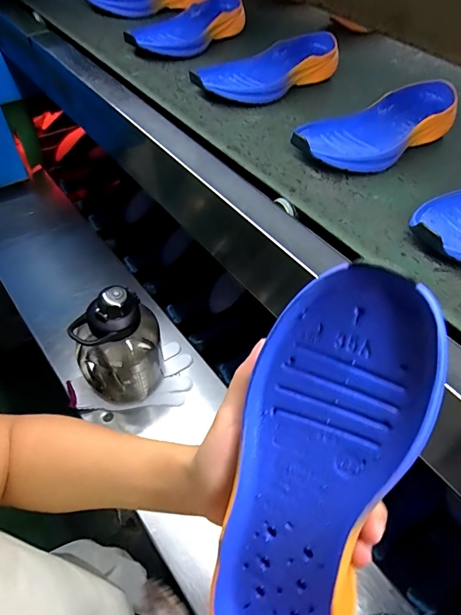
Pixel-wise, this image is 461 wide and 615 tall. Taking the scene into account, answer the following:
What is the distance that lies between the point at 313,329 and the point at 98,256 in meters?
0.90

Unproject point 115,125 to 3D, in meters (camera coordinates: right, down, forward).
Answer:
(-0.282, -0.447, 0.978)

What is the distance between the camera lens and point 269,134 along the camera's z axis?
0.51m

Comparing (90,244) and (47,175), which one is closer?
(90,244)

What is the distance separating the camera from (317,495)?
0.22m

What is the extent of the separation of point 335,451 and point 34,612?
0.20m

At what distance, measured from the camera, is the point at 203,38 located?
670mm

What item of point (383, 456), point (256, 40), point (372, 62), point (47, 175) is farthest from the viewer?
point (47, 175)

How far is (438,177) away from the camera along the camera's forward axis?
0.47 meters

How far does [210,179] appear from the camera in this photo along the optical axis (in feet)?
1.43

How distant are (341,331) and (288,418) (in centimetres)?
6.2

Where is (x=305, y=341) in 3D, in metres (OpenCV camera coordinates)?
(0.041, 0.018, 0.215)

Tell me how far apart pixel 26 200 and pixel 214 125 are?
736 mm

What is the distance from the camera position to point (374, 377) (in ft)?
0.66

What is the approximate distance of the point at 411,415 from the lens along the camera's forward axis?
0.631 ft

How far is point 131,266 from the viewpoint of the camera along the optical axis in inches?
38.98

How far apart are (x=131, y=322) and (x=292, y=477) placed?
40.5 centimetres

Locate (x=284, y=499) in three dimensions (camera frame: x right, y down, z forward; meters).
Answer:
(0.031, 0.111, 0.229)

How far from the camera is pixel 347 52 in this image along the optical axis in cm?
70.0

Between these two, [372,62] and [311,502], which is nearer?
[311,502]

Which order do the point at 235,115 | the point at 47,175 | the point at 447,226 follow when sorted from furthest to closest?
1. the point at 47,175
2. the point at 235,115
3. the point at 447,226

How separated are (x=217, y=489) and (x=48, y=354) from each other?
603mm

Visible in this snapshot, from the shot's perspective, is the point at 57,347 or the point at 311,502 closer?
the point at 311,502
